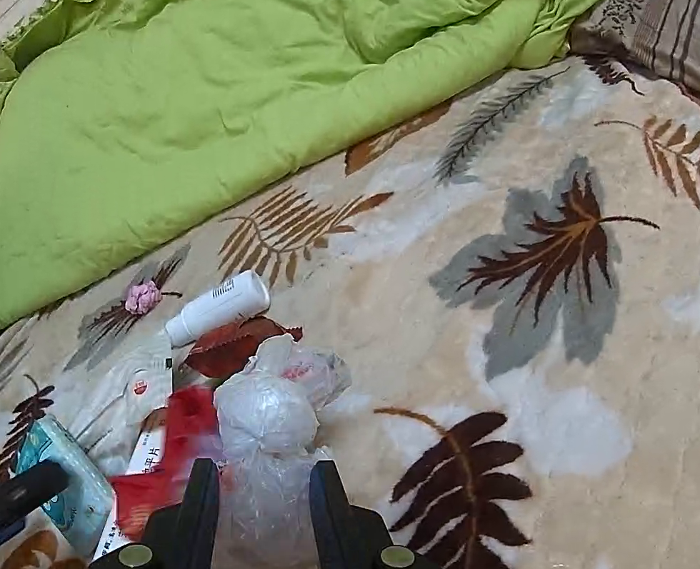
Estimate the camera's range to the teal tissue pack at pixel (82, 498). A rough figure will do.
18 centimetres
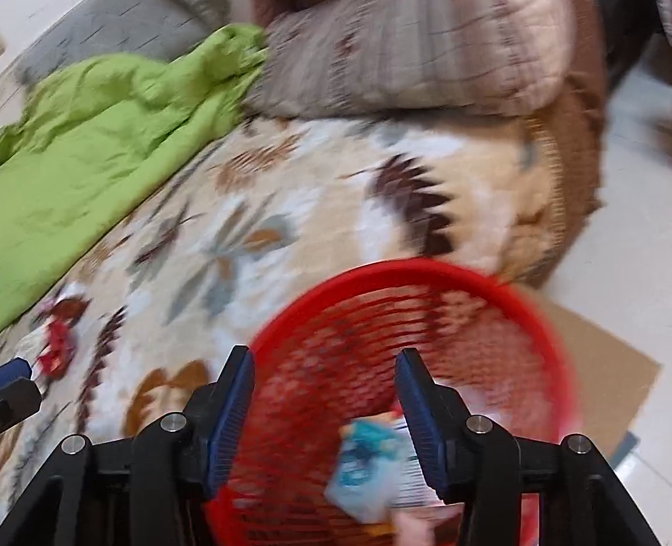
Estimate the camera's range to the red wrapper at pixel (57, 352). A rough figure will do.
35 centimetres
